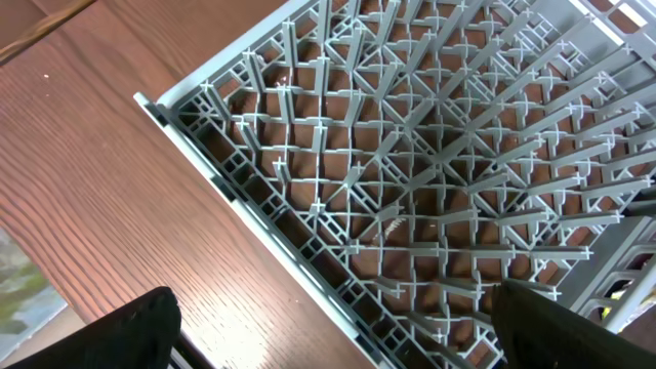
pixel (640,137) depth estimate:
42.6 centimeters
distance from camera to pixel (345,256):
37.8 centimeters
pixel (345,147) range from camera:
40.8 centimeters
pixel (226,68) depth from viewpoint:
39.5 centimeters
